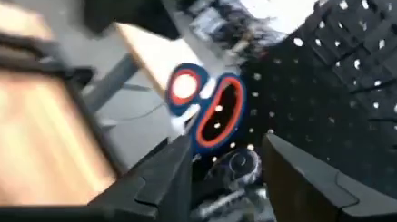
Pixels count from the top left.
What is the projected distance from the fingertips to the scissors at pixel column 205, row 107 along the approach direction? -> About 172 millimeters
